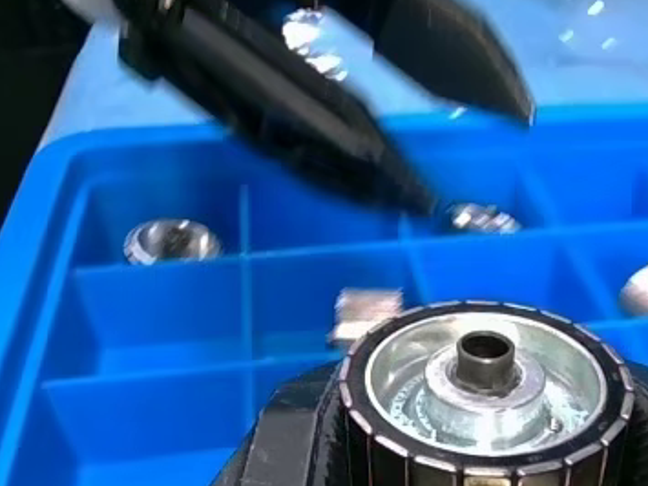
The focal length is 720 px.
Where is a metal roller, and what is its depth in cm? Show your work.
Position in the image: (490, 412)
Opposite edges: (349, 452), (619, 452)
Apparent size = 619 - 349 = 270 px
Actual size ~ 3.0 cm
Depth = focal length * actual size / apparent size = 720 * 3.0 / 270 = 8.0 cm
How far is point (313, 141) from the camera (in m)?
0.147
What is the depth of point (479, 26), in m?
0.189
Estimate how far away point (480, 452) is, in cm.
7.6
